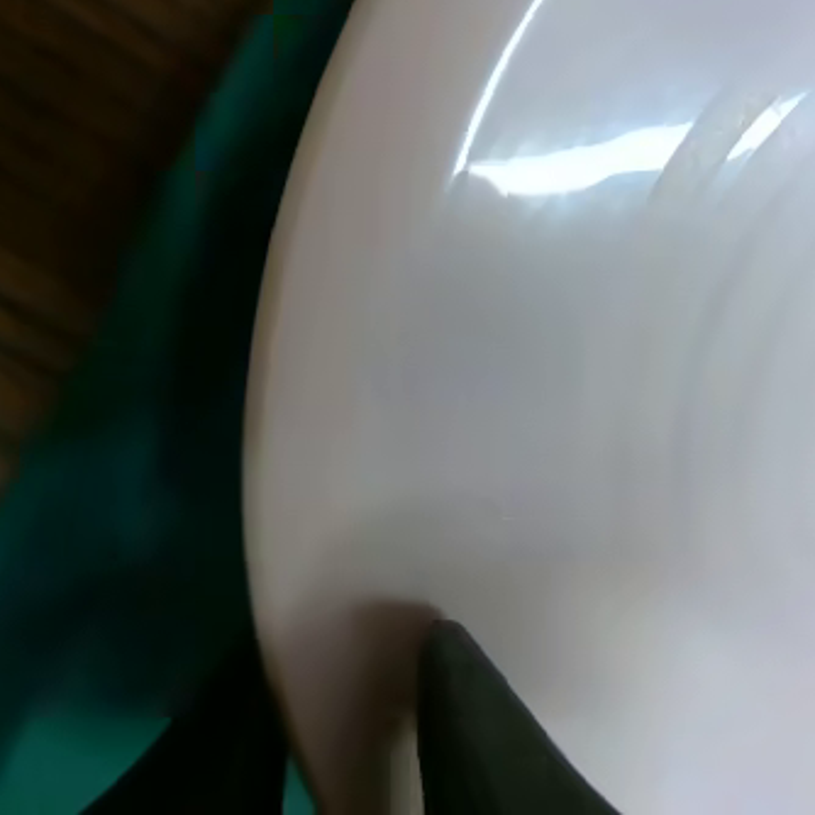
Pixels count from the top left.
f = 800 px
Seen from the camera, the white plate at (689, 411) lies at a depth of ten centimetres.
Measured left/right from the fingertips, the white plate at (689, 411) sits four centimetres to the right.
